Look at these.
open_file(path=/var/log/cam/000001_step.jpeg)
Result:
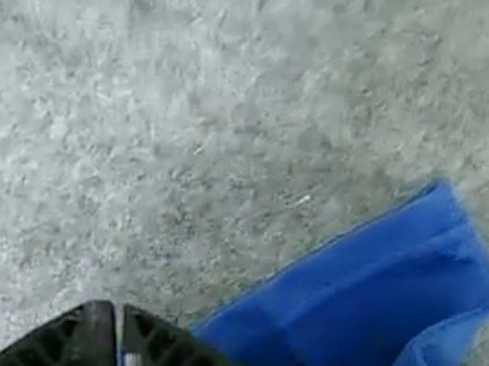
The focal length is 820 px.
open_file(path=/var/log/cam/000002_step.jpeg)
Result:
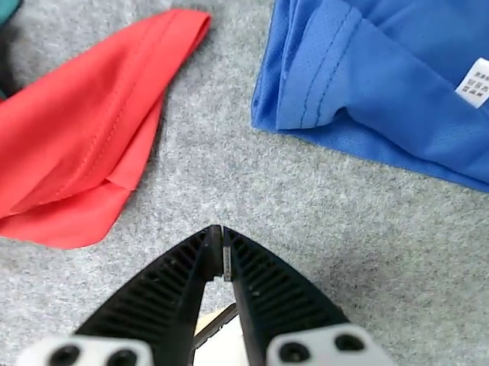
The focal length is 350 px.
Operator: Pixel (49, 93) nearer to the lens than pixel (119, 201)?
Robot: yes
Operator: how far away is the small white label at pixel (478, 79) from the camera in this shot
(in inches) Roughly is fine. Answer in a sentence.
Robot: It's 6 in away.
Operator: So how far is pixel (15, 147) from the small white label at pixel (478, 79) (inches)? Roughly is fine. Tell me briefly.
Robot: About 8 in apart.
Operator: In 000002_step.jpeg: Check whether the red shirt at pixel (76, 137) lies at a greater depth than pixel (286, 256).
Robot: no
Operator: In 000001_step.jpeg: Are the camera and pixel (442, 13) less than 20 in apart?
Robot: yes
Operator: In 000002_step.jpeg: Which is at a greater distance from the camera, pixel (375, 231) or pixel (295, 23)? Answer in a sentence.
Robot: My answer is pixel (375, 231).
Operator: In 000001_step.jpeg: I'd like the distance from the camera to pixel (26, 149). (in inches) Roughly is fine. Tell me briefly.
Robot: Roughly 8 in.
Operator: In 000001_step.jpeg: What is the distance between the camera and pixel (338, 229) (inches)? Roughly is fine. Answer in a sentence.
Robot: It's roughly 9 in from the lens.
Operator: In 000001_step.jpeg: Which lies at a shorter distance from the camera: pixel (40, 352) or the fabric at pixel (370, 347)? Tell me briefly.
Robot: Pixel (40, 352), it seems.
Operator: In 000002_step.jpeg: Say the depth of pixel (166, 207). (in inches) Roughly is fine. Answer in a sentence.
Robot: Its depth is about 7 in.
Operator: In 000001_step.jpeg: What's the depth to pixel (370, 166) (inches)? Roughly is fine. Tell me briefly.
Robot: Looks like 9 in.
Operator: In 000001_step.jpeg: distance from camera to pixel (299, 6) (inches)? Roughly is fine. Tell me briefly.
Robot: Approximately 8 in.
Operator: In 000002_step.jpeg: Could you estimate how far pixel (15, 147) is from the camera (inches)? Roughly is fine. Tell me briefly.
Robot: 5 in from the camera.
